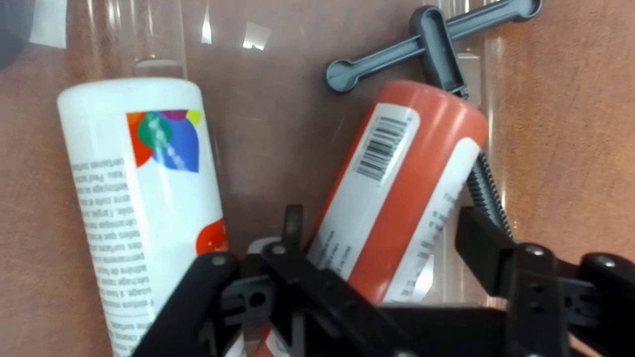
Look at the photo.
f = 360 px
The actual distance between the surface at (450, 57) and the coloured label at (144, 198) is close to 14.8 centimetres.
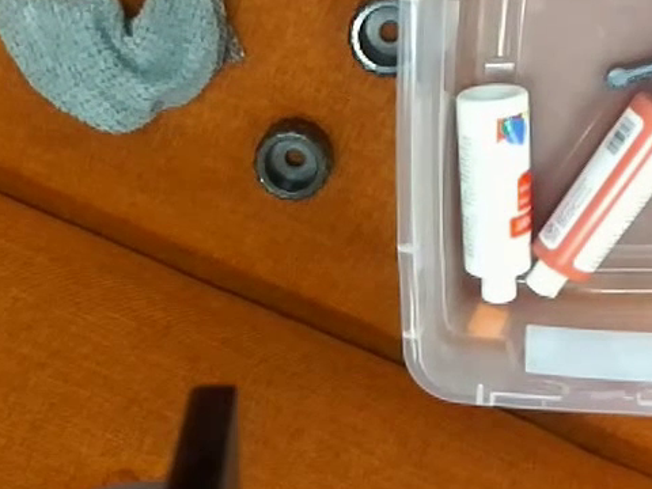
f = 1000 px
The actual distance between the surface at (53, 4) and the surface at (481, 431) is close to 47.6 centimetres.
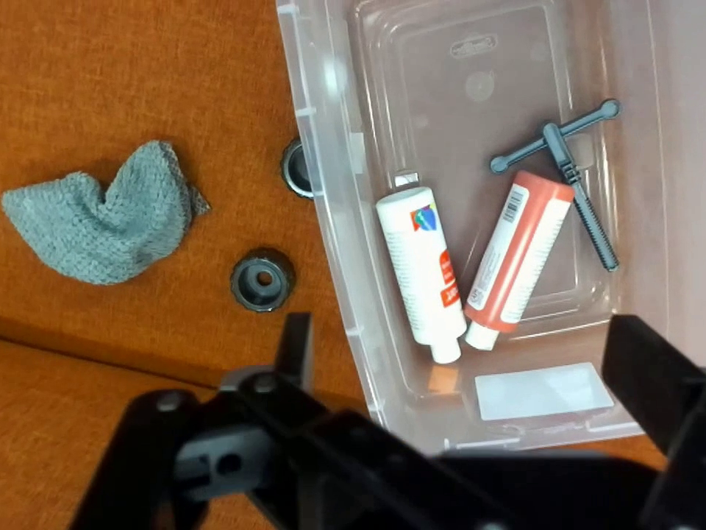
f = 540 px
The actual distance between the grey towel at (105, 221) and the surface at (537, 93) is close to 40.0 centimetres.
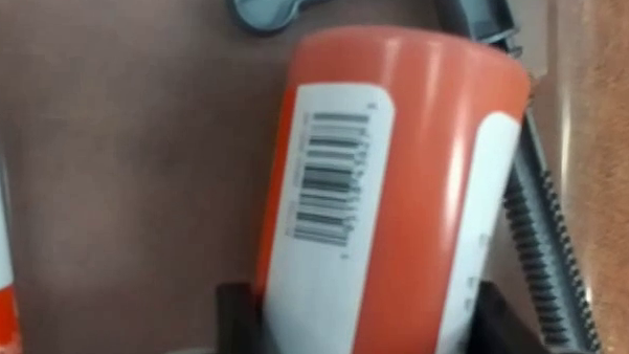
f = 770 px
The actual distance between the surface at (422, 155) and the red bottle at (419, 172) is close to 0.3 centimetres.
